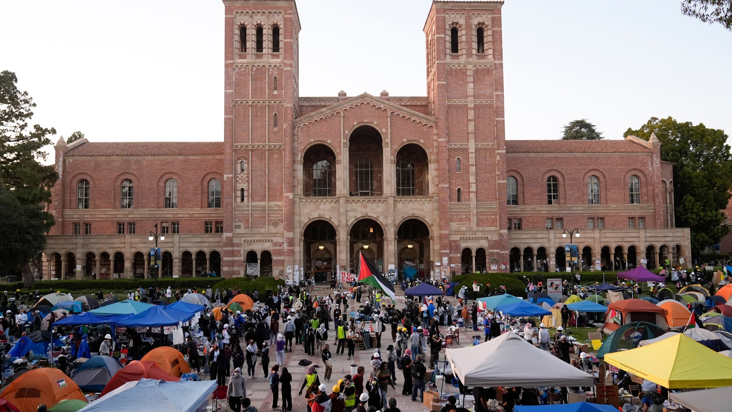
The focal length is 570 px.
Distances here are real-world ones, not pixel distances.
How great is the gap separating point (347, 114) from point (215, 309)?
2594 centimetres

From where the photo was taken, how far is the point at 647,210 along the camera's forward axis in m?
55.9

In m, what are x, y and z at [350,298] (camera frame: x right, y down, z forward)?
(-1.07, 6.33, 39.16)

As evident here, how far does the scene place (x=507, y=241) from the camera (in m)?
49.3

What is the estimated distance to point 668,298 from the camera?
31547 mm

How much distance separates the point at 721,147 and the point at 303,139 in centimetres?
4328

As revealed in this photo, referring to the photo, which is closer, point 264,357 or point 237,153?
point 264,357

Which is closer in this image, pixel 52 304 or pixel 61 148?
pixel 52 304

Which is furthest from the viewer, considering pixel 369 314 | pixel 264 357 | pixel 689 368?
pixel 369 314

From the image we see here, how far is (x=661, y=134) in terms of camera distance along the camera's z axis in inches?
2414

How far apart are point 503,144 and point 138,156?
3365 centimetres

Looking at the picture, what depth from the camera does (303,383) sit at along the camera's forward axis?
18.5m

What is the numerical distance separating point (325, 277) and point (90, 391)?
3768cm

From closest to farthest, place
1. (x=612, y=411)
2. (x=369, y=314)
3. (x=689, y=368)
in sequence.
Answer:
(x=612, y=411)
(x=689, y=368)
(x=369, y=314)

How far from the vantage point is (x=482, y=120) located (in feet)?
163

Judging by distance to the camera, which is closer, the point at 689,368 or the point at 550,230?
the point at 689,368

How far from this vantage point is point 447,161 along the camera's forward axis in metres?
48.7

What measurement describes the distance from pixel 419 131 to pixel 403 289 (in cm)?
1408

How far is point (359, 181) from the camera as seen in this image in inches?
2119

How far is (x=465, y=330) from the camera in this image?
28766 mm

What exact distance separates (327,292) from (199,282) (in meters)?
9.93

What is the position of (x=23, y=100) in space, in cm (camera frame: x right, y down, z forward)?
(-2715, -836, 4541)

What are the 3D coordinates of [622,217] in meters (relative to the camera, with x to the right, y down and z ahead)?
(25.00, 1.16, 55.84)
